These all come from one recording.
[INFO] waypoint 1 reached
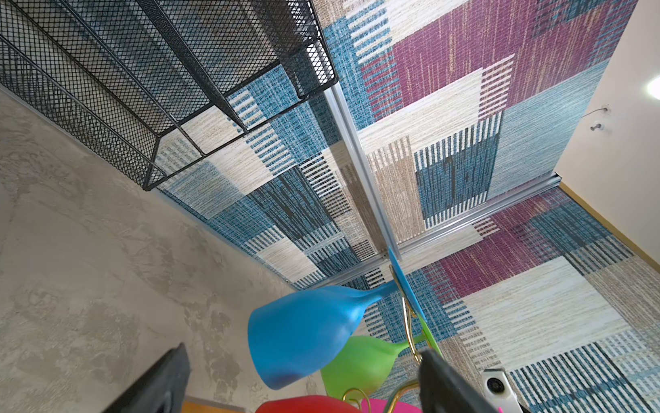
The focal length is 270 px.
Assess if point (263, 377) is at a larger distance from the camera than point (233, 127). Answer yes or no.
No.
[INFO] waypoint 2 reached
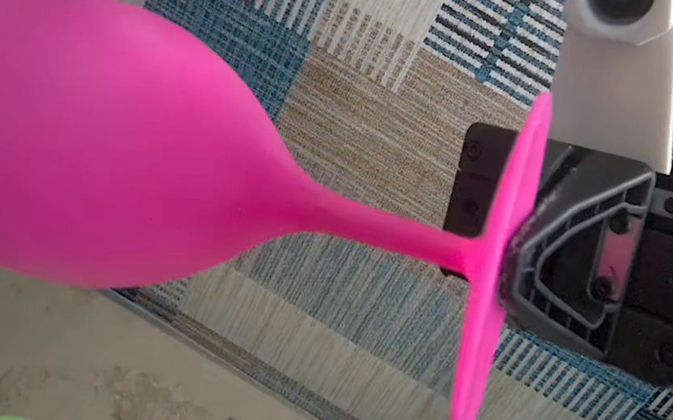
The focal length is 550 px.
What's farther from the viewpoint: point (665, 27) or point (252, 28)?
Point (252, 28).
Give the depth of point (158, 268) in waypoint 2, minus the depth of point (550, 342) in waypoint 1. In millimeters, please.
-640 millimetres.
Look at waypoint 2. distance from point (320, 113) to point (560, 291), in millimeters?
~537 millimetres.
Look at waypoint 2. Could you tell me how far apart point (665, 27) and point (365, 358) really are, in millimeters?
~702 millimetres.
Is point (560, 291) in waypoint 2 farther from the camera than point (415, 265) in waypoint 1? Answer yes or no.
No.
